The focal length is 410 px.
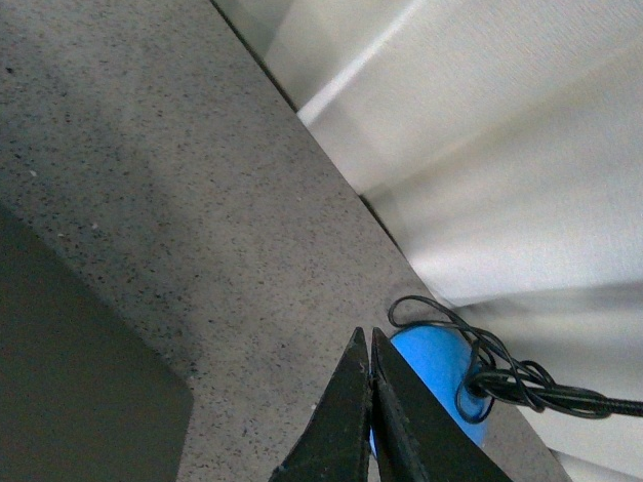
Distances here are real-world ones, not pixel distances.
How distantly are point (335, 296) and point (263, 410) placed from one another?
0.105 meters

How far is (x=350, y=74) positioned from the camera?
28.7 cm

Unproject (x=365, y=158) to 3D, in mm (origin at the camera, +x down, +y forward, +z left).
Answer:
(-67, 335, -36)

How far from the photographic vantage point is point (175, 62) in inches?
12.42

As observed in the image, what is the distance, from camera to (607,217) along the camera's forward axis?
22.9 centimetres

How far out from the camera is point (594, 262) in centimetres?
23.8

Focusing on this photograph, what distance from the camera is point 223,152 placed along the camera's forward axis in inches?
12.59

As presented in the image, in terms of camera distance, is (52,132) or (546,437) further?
(546,437)

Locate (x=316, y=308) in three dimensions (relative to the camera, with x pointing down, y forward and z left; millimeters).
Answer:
(55, 333, 4)

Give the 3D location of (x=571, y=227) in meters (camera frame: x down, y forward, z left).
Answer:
(-0.009, 0.248, -0.154)

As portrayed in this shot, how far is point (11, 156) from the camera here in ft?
0.842

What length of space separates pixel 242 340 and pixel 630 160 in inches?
10.53

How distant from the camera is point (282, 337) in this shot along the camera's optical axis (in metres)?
0.315

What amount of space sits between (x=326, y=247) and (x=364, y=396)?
0.274 meters

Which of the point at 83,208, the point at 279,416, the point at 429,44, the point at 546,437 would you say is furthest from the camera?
the point at 546,437

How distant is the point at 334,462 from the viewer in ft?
0.194

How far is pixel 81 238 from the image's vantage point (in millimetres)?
266

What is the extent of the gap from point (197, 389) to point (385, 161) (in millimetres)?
219

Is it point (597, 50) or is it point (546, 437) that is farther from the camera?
point (546, 437)

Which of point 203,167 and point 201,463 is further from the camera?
point 203,167

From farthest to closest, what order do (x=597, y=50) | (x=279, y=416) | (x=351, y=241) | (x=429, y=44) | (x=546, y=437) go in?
1. (x=546, y=437)
2. (x=351, y=241)
3. (x=279, y=416)
4. (x=429, y=44)
5. (x=597, y=50)

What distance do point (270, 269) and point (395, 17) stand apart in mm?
192

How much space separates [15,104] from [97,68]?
0.190 feet
